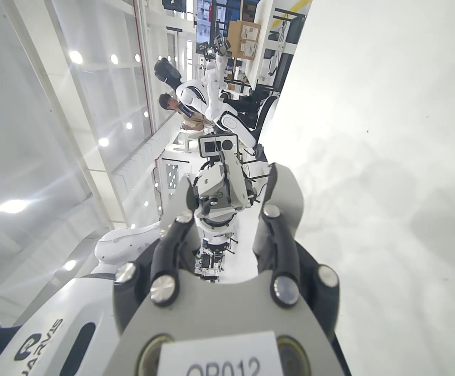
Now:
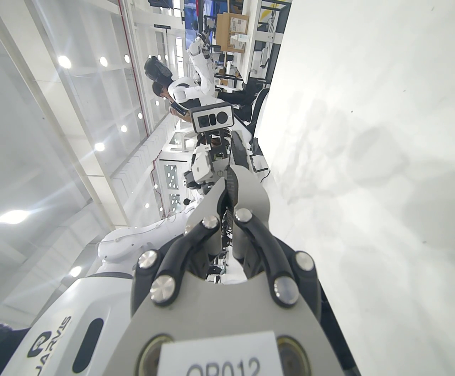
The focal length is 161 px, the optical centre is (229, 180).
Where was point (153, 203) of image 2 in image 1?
[152, 201]
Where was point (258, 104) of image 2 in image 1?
[264, 111]
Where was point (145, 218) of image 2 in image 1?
[143, 216]
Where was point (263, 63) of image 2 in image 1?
[271, 71]
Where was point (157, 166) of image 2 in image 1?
[159, 164]
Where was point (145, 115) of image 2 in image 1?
[151, 113]
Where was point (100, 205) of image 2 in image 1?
[99, 200]
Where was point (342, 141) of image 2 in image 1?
[354, 162]
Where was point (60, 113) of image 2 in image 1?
[67, 107]
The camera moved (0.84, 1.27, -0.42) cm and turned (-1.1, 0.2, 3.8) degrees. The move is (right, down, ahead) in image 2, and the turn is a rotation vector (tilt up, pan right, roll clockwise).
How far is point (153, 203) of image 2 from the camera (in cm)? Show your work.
Same point in image 1: (152, 201)
Lens distortion: small
With the camera's turn undone = (152, 201) rotated by (1.1, -0.2, -3.8) degrees = (153, 203)
Shift in x = 153 - 153 = 0 px, too small to triangulate
Depth: about 613.3 cm
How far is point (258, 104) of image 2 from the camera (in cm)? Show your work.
Same point in image 1: (264, 111)
Lens distortion: small
With the camera's turn undone = (264, 111) rotated by (1.1, -0.2, -3.8) degrees = (259, 105)
Shift in x = 259 - 258 = 1 px, too small to triangulate
Depth: about 168.5 cm
